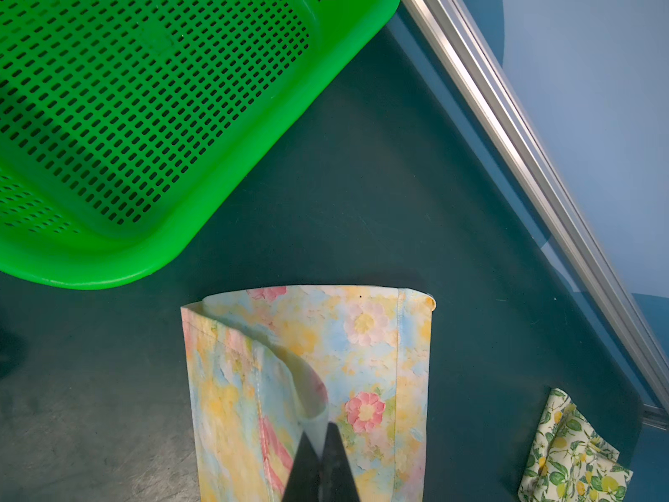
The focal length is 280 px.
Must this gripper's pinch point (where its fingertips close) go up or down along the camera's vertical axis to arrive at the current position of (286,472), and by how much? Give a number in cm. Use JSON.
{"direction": "down", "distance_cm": 2.9}

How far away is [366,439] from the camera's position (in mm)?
319

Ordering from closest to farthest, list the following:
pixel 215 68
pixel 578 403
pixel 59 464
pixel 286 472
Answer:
pixel 286 472 → pixel 59 464 → pixel 215 68 → pixel 578 403

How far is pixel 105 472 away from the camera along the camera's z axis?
211 mm

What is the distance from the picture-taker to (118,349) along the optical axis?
222mm

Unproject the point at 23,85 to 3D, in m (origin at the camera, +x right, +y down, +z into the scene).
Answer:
(-0.239, -0.119, 0.209)

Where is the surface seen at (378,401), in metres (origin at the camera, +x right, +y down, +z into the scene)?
(0.052, 0.169, 0.329)

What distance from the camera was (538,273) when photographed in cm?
50.0

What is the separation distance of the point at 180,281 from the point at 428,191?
0.32m

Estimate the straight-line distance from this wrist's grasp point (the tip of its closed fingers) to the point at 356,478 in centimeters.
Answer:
29.1

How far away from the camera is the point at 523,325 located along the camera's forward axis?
475 millimetres

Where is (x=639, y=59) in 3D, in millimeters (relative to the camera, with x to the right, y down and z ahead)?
(280, -164, 288)

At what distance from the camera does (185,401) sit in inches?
9.54

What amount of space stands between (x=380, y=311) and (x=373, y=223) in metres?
0.10

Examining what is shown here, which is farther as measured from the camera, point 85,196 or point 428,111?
point 428,111

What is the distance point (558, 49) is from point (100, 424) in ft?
1.78

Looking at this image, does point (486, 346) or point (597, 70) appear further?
point (486, 346)

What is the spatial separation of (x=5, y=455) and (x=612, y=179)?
65.6 cm

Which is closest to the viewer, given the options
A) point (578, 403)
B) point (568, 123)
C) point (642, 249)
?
point (568, 123)

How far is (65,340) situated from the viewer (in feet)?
0.68

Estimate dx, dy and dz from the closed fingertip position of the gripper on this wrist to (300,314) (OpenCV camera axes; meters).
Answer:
(-0.031, 0.007, 0.202)

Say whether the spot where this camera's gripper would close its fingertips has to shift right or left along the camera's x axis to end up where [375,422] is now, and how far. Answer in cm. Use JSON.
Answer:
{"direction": "right", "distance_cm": 5.4}

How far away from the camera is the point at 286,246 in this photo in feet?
0.97

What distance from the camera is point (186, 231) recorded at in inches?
6.57

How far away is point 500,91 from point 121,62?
0.38 meters

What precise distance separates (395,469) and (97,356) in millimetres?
343

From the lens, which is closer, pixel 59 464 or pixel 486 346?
pixel 59 464
